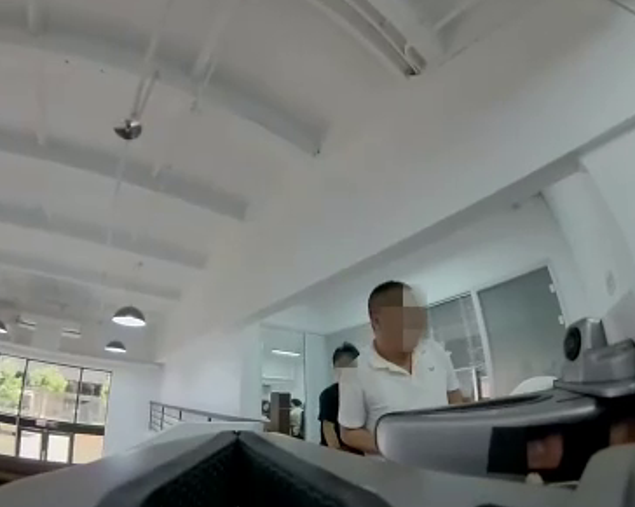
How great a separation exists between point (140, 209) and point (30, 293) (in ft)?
12.167

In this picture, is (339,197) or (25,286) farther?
(25,286)

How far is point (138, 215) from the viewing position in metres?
3.124

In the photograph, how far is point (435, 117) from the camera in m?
1.835

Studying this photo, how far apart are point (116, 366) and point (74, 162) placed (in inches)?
192.07

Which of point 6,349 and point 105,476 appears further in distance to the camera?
point 6,349

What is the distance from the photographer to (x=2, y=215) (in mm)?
2135

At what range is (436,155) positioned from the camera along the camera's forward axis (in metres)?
1.755

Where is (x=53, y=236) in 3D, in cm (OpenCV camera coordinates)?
(-394.4, -49.2, 277.7)

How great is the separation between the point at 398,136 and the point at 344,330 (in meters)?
3.021

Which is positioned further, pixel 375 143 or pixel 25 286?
pixel 25 286

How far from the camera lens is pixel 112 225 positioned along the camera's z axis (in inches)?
122.64

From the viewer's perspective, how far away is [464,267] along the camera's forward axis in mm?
3188

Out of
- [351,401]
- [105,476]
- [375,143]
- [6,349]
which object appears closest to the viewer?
[105,476]

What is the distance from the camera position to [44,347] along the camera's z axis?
347.1 centimetres

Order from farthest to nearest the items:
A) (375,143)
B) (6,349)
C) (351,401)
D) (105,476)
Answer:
(6,349)
(375,143)
(351,401)
(105,476)

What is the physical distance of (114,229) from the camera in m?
3.221

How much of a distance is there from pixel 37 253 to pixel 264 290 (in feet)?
13.622

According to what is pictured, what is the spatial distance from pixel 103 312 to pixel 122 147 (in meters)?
4.221

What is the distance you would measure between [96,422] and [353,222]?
663.7 cm

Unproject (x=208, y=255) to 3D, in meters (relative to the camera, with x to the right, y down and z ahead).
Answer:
(-1.813, -0.013, 4.197)

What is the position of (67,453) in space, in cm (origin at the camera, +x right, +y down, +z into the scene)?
(-530.3, 435.8, 293.8)

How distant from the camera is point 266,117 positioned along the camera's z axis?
2297 mm
